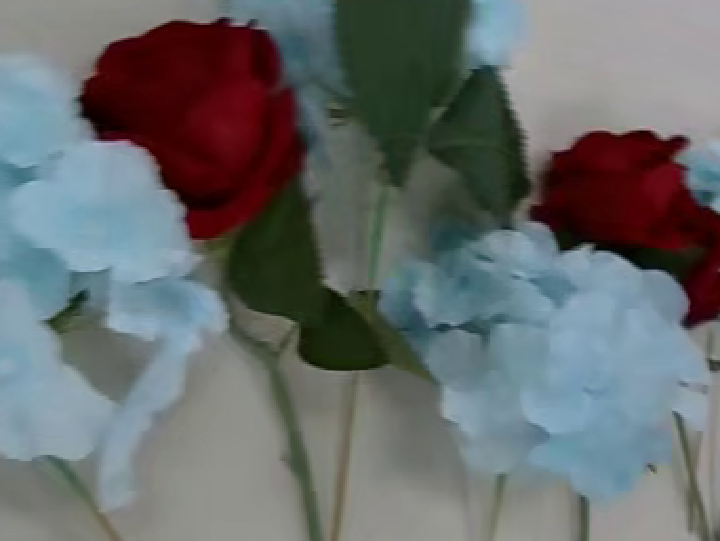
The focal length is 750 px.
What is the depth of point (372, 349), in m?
0.296
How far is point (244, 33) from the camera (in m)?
0.272
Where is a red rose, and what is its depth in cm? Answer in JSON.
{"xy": [218, 117], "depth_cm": 25.7}
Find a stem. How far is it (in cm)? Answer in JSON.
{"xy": [113, 536], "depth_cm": 31.6}
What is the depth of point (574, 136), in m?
0.471
